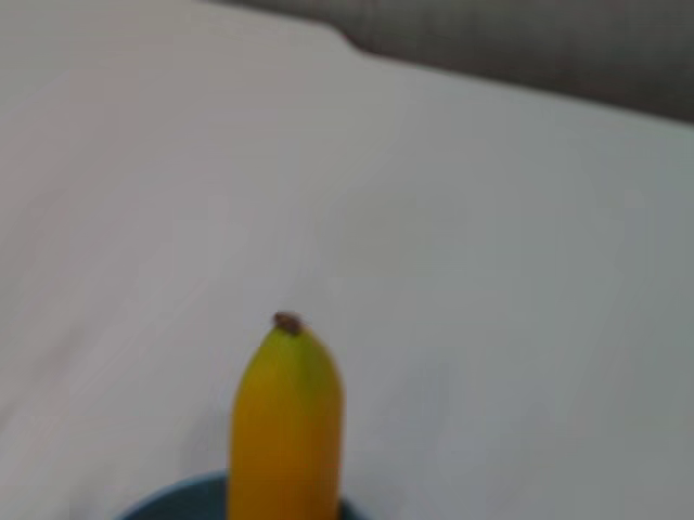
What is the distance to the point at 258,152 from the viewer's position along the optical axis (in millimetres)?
505

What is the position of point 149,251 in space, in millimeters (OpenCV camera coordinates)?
(-140, -7, 449)

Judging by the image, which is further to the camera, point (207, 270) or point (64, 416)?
point (207, 270)

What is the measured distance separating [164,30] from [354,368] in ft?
1.42

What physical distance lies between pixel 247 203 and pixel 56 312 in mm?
144

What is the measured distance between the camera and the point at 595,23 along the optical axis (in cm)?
45.5

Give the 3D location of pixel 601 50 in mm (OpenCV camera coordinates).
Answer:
(176, -151, 472)

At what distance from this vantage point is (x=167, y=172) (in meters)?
0.50

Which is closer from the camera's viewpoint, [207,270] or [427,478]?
[427,478]

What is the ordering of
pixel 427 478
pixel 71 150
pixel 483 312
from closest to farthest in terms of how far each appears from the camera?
pixel 427 478
pixel 483 312
pixel 71 150

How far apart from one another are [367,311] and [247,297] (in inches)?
3.05

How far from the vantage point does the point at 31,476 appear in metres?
0.35

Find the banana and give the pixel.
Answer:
(284, 424)

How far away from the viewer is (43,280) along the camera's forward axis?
1.455 ft

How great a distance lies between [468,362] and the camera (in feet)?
1.19

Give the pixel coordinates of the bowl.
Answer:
(175, 504)

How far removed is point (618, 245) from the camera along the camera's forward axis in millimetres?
405

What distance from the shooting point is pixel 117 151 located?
525mm

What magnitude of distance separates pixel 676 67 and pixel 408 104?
0.19 meters
